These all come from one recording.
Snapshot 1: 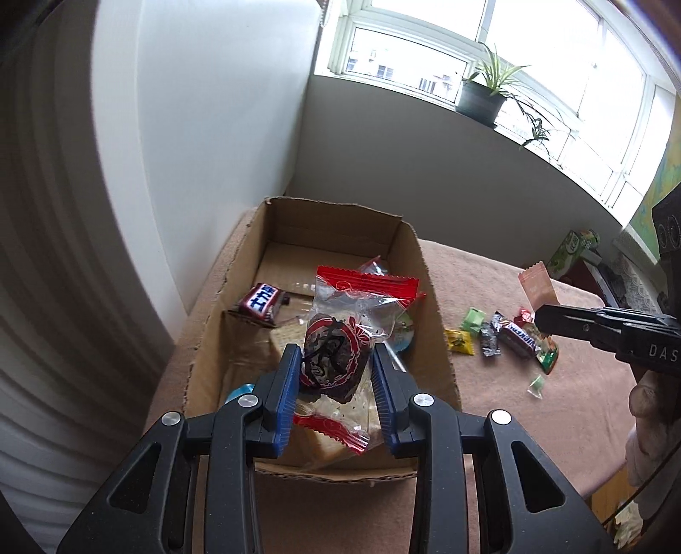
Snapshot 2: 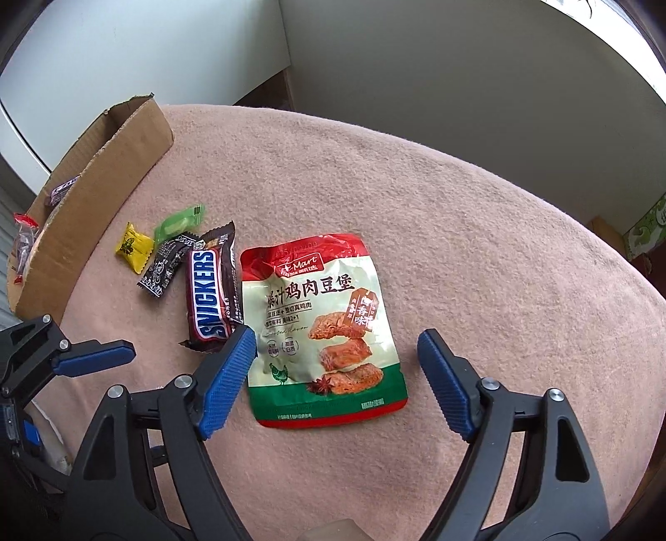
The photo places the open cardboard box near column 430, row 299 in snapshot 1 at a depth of 8 in.
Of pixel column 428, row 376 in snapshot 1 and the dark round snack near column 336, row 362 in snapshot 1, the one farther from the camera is pixel column 428, row 376 in snapshot 1.
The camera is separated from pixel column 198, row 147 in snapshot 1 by 7 in.
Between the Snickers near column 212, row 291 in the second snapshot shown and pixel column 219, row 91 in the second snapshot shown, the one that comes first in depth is the Snickers near column 212, row 291 in the second snapshot shown.
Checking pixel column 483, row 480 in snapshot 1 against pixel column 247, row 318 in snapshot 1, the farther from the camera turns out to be pixel column 247, row 318 in snapshot 1.
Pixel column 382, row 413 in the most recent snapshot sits 4 in from the camera.
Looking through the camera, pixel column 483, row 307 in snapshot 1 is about 12 in away.
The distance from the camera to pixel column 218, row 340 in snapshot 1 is 7 in.
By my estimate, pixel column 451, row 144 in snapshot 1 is 24 in from the camera.
